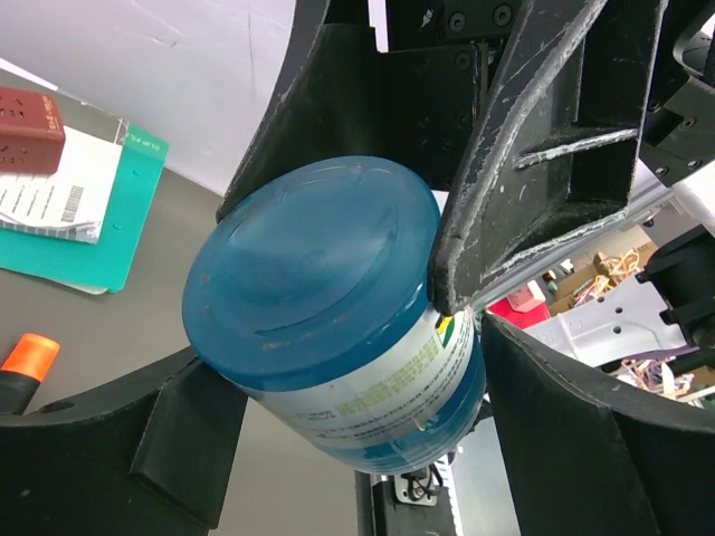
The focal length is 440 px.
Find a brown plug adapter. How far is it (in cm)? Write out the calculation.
Location: (30, 122)
Edge pixels: (32, 92), (32, 173)
Span in pixels = 173 - 92 = 81 px
Physical span ≈ 7.2 cm
Depth = focal length · physical span / span in pixels = 440 · 7.2 / 81 = 39.1 cm
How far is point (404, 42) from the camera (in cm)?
15.7
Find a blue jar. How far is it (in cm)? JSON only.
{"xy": [308, 309], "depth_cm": 8.5}
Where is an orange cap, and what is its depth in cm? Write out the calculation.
Location: (30, 360)
Edge pixels: (22, 373), (42, 336)
Span in pixels = √((42 - 22)² + (373 - 336)²) = 42 px
Physical span ≈ 3.0 cm
Depth = focal length · physical span / span in pixels = 440 · 3.0 / 42 = 31.4 cm
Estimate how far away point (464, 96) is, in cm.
14.6
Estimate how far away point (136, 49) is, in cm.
49.3
